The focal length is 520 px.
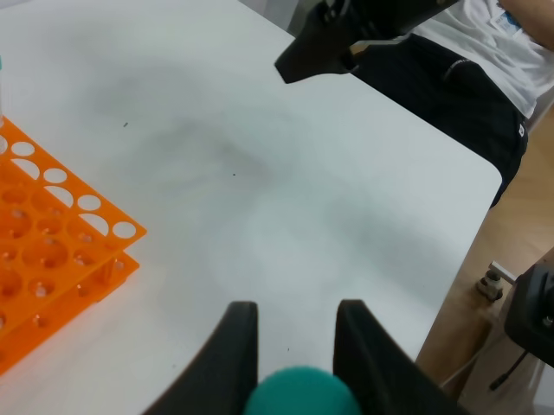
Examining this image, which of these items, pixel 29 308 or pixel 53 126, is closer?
pixel 29 308

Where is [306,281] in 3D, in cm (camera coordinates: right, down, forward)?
(2.7, 6.7, 46.5)

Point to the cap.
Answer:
(299, 393)

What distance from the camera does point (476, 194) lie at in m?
0.638

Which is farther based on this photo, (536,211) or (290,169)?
(536,211)

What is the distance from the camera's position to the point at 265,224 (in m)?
0.496

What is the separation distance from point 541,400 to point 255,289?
1.871ft

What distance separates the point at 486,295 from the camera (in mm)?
1489

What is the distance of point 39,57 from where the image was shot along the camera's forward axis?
0.556 metres

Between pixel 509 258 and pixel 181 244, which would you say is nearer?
pixel 181 244

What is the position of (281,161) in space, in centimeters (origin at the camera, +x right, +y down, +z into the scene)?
(0.6, -4.8, 56.8)

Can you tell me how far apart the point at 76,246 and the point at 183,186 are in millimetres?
161

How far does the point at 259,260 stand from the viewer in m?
0.464

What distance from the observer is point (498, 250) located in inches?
64.88

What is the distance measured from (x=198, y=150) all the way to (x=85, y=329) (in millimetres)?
226

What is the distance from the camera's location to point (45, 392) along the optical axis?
0.337m

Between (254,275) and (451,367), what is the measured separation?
995 millimetres

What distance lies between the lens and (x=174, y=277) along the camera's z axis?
42.5cm
